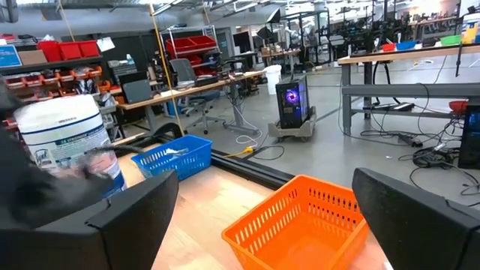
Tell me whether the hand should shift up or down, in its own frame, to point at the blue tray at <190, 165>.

To aim directly at the blue tray at <190, 165>, the end effector must shift, in its own frame, down.

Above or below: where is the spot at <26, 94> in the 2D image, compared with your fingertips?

In the 2D image, the spot at <26, 94> is above the fingertips.

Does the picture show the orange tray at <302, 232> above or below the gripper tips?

The orange tray at <302, 232> appears below the gripper tips in the picture.

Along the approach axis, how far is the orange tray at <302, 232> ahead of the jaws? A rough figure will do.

The along-axis distance from the fingertips to the orange tray at <302, 232> works out to 16 cm.

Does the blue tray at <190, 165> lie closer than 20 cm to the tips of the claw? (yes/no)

no

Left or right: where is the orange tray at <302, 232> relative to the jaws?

Compared with the jaws, the orange tray at <302, 232> is off to the right.

